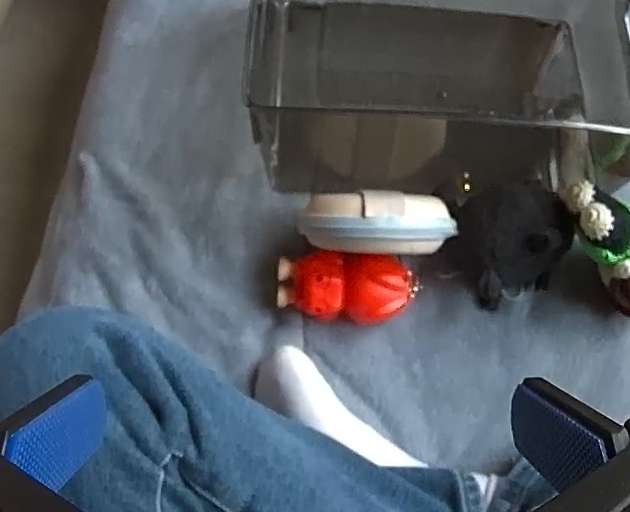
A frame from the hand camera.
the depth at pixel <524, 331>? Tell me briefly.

I'd say 45.9 cm.

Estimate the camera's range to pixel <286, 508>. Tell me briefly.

About 30.6 cm from the camera.

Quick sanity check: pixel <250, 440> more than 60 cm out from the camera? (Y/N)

N

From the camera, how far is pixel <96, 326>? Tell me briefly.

Estimated at 31.0 cm.

